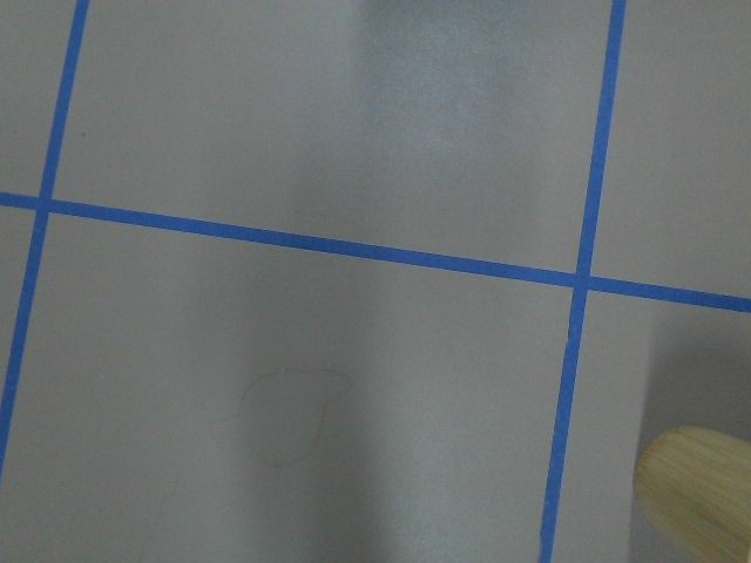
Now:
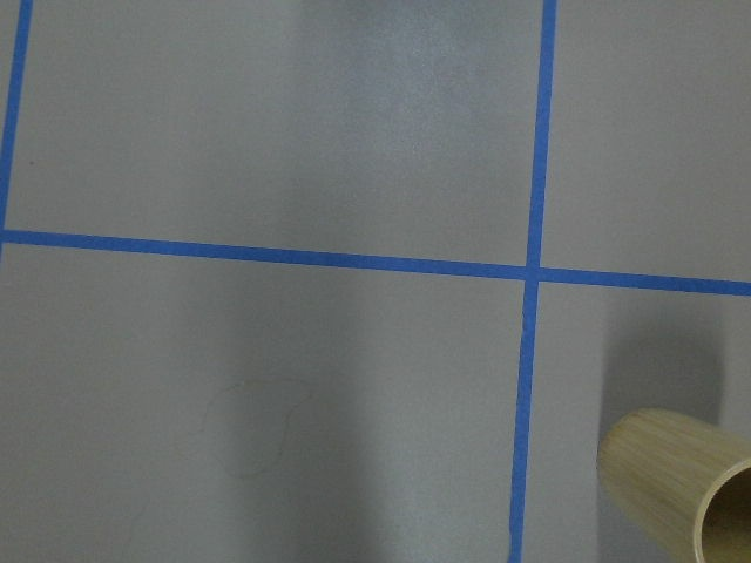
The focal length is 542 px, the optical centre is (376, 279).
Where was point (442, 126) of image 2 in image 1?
[501, 125]
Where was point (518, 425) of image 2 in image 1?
[556, 433]
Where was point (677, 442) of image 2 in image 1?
[726, 462]
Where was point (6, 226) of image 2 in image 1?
[54, 196]
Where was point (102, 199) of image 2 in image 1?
[152, 176]
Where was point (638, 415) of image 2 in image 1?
[680, 432]
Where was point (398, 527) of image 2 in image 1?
[428, 526]
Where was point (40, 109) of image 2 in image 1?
[95, 81]
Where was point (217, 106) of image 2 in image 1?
[274, 90]
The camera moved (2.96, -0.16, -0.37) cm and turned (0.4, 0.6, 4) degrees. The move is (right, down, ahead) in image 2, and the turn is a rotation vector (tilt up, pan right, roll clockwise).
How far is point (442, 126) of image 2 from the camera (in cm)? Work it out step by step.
Same point in image 1: (501, 125)
Lens distortion: small
Corrected for the turn = (501, 125) rotated by (-0.4, -0.6, -4) degrees = (484, 121)
Parallax in x = 484 - 442 = 42 px
Pixels from centre = 484 - 376 = 108 px
Depth = (focal length * move right - pixels from centre * move ahead) / parallax = (542 * 2.96 - 108 * (-0.37)) / 42 = (1604.32 - (-39.96)) / 42 = 1644.28 / 42 = 39.1 cm
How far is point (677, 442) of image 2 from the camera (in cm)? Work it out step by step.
Same point in image 1: (726, 462)
Lens distortion: small
Corrected for the turn = (726, 462) rotated by (-0.4, -0.6, -4) degrees = (731, 440)
Parallax in x = 731 - 677 = 54 px
Pixels from centre = 731 - 376 = 355 px
Depth = (focal length * move right - pixels from centre * move ahead) / parallax = (542 * 2.96 - 355 * (-0.37)) / 54 = (1604.32 - (-131.35)) / 54 = 1735.67 / 54 = 32.1 cm
